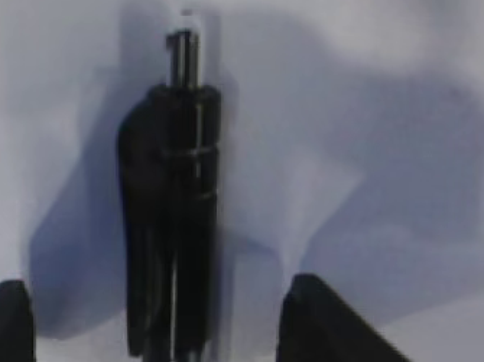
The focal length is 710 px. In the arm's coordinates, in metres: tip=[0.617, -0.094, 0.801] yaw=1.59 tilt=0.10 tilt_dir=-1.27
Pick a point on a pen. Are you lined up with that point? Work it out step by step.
Pen: at (175, 266)
Going straight down, the gripper lands at: (149, 298)
Error right in the image: about 0.005 m
Error up in the image: about 0.011 m
Image right, in the arm's axes = (cos(yaw), sin(yaw)) = (cos(1.59), sin(1.59)) = (-0.019, 1.000)
Image up, in the arm's axes = (-sin(yaw), cos(yaw)) = (-1.000, -0.019)
Move = error right * image right + error up * image up = 0.005 * (-0.019, 1.000) + 0.011 * (-1.000, -0.019) = (-0.011, 0.005) m
New position = tip + move = (0.617, -0.094) + (-0.011, 0.005) = (0.606, -0.089) m
Distance to move = sqrt((-0.011)^2 + 0.005^2) = 0.012 m
Lined up (within 0.02 m)? 0.012 < 0.02, so yes
